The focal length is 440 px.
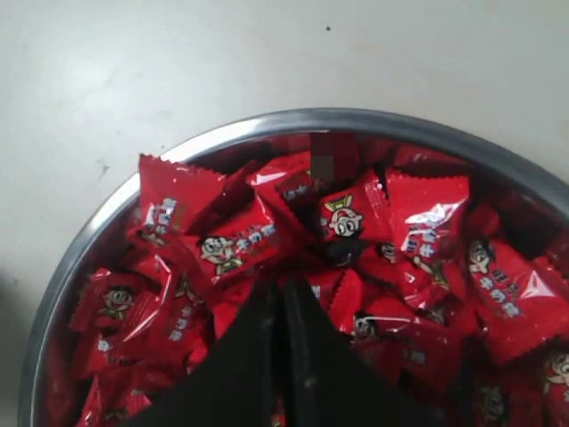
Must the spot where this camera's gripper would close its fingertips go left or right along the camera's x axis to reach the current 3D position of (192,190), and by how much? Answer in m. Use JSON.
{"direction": "left", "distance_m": 0.031}

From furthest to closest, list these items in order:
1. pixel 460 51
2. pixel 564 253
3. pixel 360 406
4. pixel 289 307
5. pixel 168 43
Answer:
pixel 168 43, pixel 460 51, pixel 564 253, pixel 289 307, pixel 360 406

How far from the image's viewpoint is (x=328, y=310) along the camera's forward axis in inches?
6.24

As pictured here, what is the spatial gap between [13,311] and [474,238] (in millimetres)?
220

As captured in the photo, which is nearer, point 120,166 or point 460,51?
point 460,51

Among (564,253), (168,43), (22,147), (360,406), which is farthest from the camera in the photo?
(22,147)

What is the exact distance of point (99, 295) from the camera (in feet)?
0.57

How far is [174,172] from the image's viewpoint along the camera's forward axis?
0.15m

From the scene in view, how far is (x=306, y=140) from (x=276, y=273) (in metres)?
0.05

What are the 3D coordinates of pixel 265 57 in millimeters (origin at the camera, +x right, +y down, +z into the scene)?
(-8, -60, 191)

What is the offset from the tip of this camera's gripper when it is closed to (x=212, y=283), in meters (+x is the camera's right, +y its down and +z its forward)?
(-0.024, -0.001, 0.032)

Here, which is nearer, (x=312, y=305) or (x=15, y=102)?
(x=312, y=305)

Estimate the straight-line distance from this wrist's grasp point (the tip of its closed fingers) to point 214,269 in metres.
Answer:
0.04

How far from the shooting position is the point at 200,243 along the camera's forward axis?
0.15 metres

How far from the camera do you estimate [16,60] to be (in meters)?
0.23

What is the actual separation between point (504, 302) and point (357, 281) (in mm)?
45

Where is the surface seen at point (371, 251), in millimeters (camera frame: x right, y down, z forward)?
(33, 21, 163)

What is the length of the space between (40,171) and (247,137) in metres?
0.13

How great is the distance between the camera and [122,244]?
0.17 metres

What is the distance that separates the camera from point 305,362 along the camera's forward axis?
0.08m

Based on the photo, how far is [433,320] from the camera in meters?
0.14

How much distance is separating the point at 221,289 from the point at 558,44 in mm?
148

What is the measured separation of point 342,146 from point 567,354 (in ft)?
0.32

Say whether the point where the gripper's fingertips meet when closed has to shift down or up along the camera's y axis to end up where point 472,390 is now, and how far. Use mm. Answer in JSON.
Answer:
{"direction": "down", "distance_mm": 33}

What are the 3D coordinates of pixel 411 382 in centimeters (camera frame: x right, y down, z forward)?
(4.4, 6.4, 15.1)

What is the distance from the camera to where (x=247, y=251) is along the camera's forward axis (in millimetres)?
146

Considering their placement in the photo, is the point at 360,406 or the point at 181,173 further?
the point at 181,173
